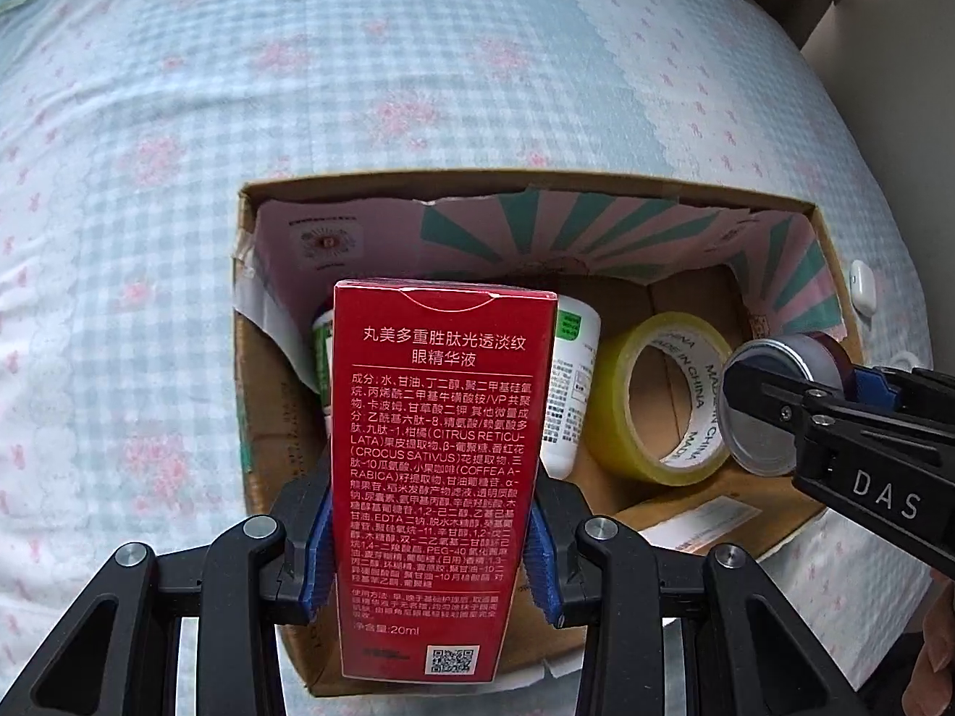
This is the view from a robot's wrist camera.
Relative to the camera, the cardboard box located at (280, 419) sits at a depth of 147 mm.
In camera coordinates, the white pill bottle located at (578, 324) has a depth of 199 mm.
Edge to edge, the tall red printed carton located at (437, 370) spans 41 mm.
